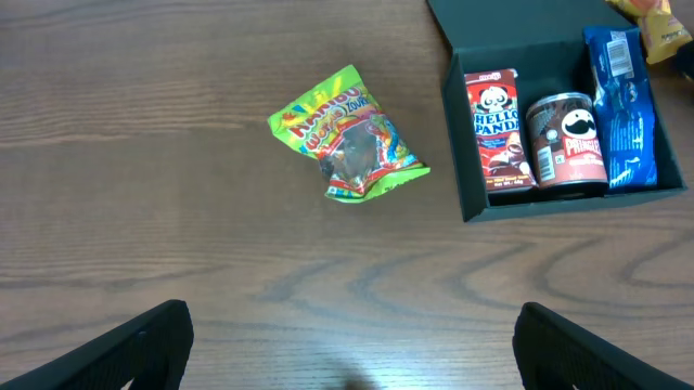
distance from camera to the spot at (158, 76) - 50 cm.
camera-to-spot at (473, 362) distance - 39 cm.
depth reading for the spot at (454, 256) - 41 cm.
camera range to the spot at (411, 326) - 40 cm.
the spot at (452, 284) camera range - 41 cm.
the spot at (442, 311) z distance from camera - 40 cm.
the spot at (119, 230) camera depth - 45 cm.
